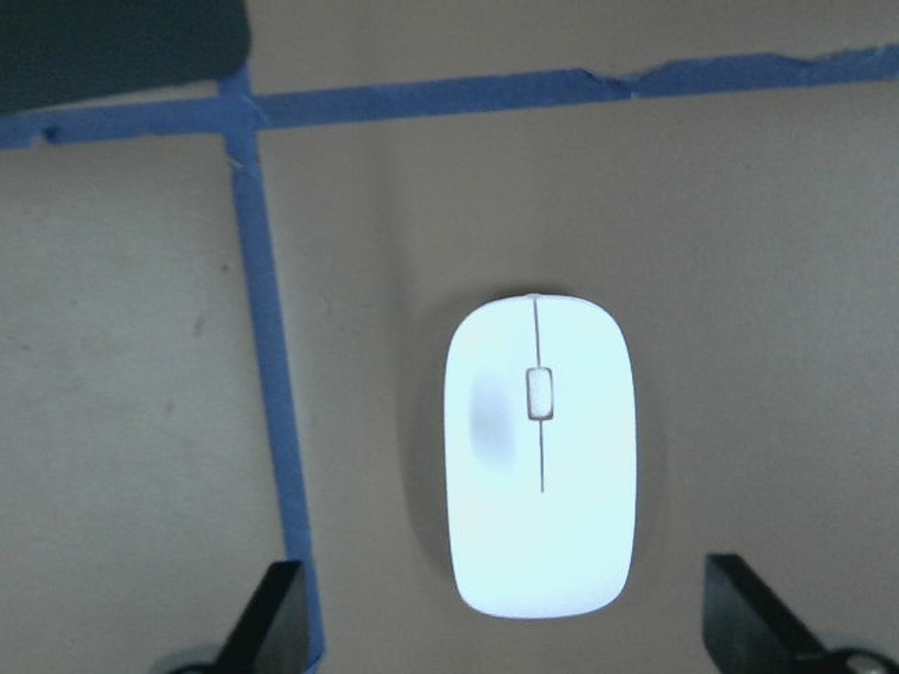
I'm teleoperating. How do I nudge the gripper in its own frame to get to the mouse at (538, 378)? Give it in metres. 0.014 m to the right, 0.041 m up, 0.039 m forward
